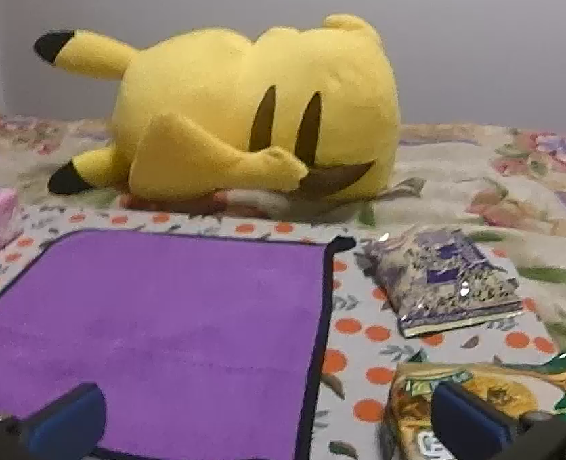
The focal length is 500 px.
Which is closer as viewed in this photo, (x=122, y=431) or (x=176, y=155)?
(x=122, y=431)

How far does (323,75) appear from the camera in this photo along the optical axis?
58.2 cm

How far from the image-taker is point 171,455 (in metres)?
0.26

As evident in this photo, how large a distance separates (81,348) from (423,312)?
26.6 centimetres

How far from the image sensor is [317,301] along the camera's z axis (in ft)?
1.35

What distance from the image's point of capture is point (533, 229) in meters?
0.60

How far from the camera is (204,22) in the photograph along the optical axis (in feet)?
5.30

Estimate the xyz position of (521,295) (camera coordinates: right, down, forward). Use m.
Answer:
(0.229, 0.059, 0.439)

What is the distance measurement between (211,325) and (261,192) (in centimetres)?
30.3

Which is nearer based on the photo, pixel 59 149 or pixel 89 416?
pixel 89 416

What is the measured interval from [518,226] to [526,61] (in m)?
1.17

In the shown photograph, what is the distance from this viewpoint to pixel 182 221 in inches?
22.04

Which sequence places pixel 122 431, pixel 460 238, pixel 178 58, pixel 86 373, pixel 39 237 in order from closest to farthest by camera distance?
pixel 122 431
pixel 86 373
pixel 460 238
pixel 39 237
pixel 178 58

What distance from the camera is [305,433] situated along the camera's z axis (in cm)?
28.3

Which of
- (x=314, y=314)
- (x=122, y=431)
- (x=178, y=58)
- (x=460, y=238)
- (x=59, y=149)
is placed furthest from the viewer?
(x=59, y=149)

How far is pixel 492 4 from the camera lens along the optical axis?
4.677ft

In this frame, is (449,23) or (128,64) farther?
(449,23)

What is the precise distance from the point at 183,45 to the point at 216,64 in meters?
0.06

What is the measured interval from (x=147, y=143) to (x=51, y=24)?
152.3 cm

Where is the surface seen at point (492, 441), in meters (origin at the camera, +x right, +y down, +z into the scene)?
(0.044, 0.043, 0.091)

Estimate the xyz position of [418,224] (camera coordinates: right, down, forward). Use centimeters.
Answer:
(16.7, -0.8, 60.1)

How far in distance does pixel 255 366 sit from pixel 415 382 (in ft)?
0.38

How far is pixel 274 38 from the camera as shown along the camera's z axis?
645 mm
